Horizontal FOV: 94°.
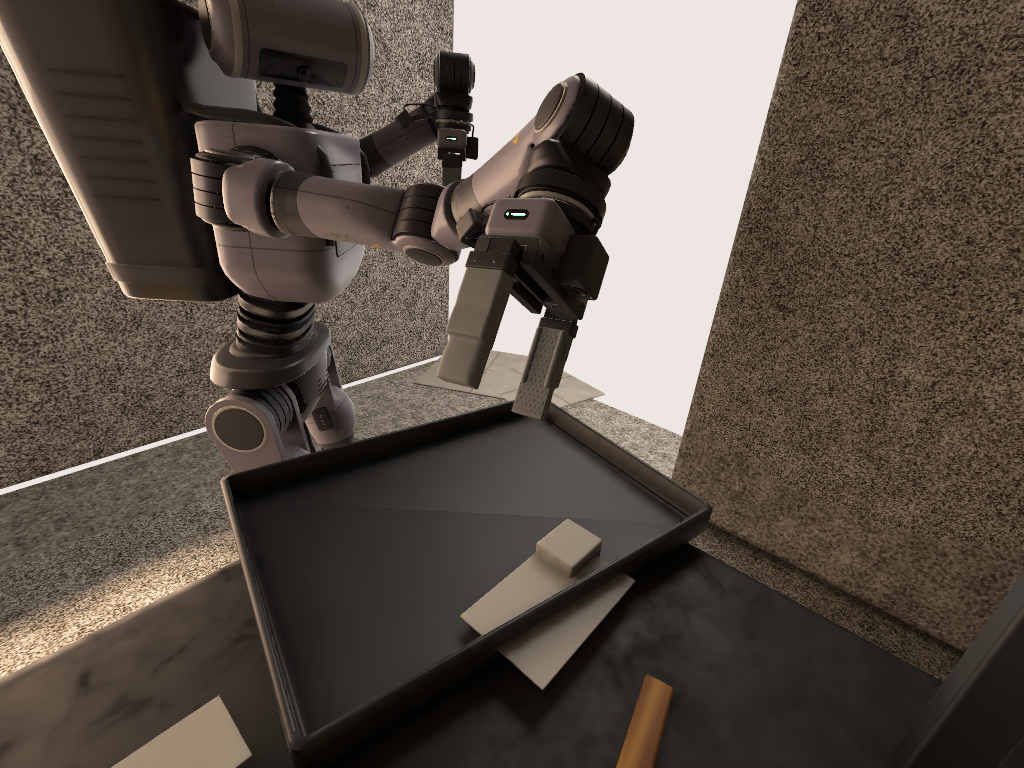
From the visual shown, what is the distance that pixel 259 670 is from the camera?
1.348 ft

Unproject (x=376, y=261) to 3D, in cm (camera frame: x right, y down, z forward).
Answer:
(-76.3, -69.0, 267.9)

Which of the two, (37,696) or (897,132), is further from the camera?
(897,132)

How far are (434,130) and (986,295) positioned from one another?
143.1 cm

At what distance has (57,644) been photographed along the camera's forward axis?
1.288 meters

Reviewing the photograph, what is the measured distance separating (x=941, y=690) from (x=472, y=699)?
35.5 cm

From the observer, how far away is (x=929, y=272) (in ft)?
4.156

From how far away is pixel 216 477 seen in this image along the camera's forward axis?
1.967 metres

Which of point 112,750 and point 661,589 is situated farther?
point 661,589

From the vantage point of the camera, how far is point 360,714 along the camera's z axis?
0.349 metres

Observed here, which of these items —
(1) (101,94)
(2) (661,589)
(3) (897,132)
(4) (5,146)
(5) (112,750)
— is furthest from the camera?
(4) (5,146)

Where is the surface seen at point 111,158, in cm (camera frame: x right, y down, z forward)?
(-60.0, -33.8, 71.2)

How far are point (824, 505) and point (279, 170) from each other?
1809mm

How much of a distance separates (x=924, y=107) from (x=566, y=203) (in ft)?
4.696

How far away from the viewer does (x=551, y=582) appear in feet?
1.617

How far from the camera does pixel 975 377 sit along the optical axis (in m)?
1.264

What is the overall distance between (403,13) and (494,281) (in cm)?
274.0

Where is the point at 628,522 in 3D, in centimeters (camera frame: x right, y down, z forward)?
(14.9, 17.7, 60.6)

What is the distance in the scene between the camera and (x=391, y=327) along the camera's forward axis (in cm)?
291.1

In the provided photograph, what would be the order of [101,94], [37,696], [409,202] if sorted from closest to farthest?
1. [37,696]
2. [409,202]
3. [101,94]

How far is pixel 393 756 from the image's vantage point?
0.360 metres

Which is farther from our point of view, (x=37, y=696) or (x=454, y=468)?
(x=454, y=468)

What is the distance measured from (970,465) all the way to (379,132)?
5.835 feet
